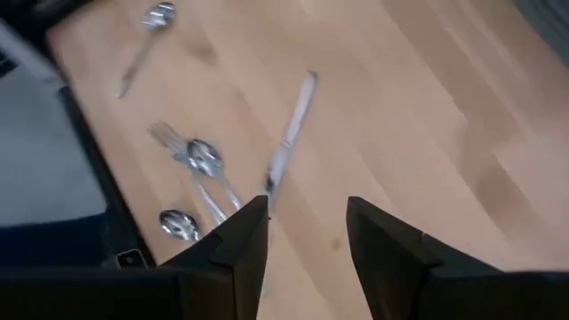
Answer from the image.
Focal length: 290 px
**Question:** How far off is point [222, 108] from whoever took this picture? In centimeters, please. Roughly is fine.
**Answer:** Approximately 43 cm

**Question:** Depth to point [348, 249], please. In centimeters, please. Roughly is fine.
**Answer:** Approximately 38 cm

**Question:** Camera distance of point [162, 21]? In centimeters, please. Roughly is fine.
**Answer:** Approximately 46 cm

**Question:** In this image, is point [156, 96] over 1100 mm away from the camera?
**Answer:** Nope

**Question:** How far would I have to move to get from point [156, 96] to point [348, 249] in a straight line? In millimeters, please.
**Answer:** Approximately 364 mm

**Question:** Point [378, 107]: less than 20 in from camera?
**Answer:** Yep

